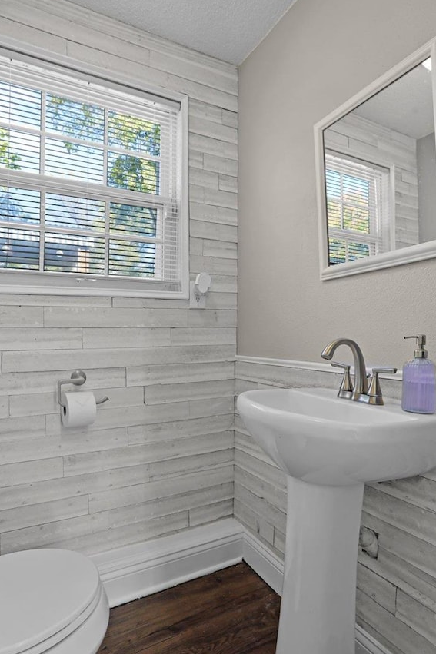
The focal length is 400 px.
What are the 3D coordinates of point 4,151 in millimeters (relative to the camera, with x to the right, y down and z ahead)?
(-847, -699, 1557)

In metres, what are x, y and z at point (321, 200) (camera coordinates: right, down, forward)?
(0.39, -0.48, 1.51)

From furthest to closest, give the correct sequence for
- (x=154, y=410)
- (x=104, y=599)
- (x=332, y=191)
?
(x=154, y=410)
(x=332, y=191)
(x=104, y=599)

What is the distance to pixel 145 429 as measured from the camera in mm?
1781

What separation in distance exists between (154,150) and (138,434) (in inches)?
52.6

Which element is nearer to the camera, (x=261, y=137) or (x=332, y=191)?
(x=332, y=191)

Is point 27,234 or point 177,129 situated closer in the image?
point 27,234

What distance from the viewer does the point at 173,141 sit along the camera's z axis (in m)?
1.92

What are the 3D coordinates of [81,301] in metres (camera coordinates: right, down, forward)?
(-0.57, -0.11, 1.65)

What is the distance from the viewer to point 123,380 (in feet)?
5.69

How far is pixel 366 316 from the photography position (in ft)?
4.40

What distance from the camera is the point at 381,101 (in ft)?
4.26

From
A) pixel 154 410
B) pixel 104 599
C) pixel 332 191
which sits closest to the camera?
pixel 104 599

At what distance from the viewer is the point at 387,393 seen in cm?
124

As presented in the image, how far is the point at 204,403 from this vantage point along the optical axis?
194 centimetres

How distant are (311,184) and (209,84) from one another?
861 mm

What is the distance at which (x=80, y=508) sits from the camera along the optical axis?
1.63 metres

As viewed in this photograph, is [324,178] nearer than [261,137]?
Yes

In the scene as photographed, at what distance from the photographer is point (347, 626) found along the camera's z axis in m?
1.11

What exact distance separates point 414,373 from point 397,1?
3.78 ft

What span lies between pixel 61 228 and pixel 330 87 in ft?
3.92

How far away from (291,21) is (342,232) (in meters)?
1.02

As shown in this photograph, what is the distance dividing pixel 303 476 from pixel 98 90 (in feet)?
5.86
